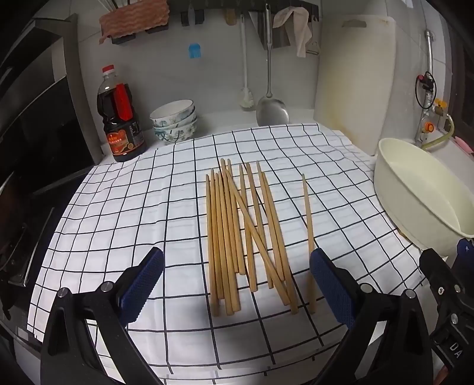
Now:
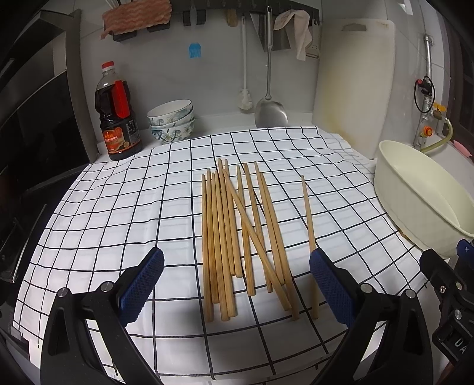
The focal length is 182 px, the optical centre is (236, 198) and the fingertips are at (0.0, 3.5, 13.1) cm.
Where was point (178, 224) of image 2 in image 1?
[185, 225]
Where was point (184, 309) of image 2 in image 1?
[193, 305]
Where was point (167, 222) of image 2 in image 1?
[174, 223]
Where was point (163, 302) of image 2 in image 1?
[173, 299]
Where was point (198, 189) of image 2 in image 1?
[202, 190]
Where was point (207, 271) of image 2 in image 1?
[213, 269]
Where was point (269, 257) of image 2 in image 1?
[270, 255]
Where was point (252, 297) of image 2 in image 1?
[254, 293]
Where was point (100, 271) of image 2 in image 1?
[112, 272]
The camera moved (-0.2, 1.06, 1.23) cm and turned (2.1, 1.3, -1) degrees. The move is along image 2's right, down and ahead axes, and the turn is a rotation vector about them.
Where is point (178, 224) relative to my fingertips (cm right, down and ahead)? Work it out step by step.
Same point in image 1: (185, 225)
Lens distortion: small
Corrected for the turn = (185, 225) rotated by (-2.1, -1.3, 1) degrees = (180, 231)
Shift in y = 231 - 224 = 7 px, too small to triangulate
Depth: about 22.8 cm
Right of the camera: about -7.7 cm
Down from the camera: about 3.5 cm
From the fingertips = (right, down, depth) - fingertips = (-7.7, 3.5, 22.8) - (0.0, 3.5, 13.1) = (-7.7, 0.0, 9.7) cm
Between the fingers? no
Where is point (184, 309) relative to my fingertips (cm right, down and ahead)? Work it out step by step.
Same point in image 1: (193, 305)
Lens distortion: too large to triangulate
Depth: about 14.2 cm
Right of the camera: about -4.9 cm
Down from the camera: about 10.5 cm
From the fingertips = (right, down, depth) - fingertips = (-4.9, 10.5, 14.2) - (0.0, 3.5, 13.1) = (-4.9, 7.0, 1.1) cm
Between the fingers? no
